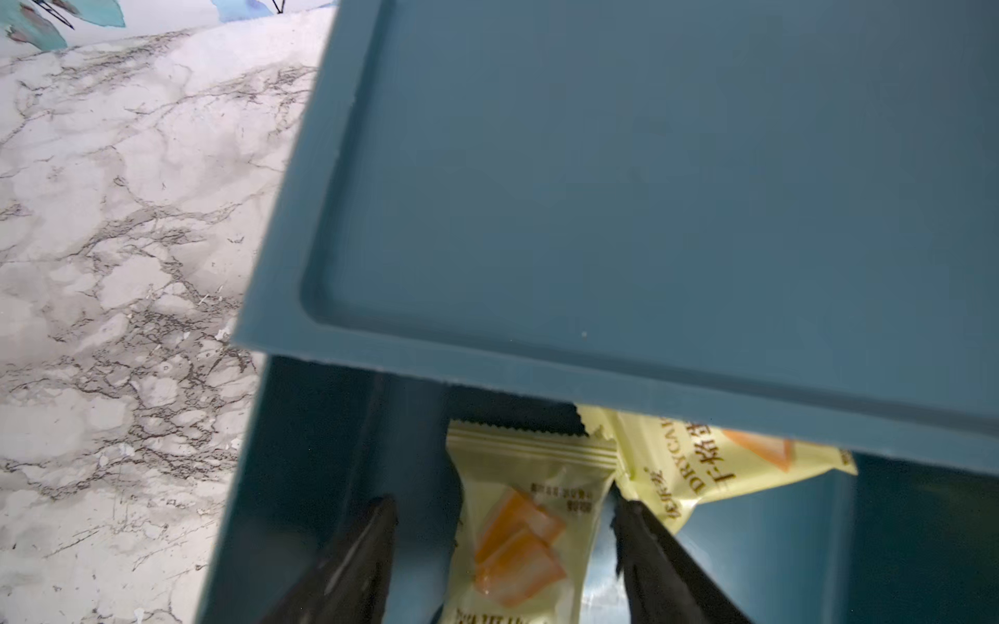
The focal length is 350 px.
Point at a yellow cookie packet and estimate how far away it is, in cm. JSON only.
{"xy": [536, 479], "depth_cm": 10.7}
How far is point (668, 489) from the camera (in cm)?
10.3
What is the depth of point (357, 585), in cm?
6.8
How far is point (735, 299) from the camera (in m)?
0.070
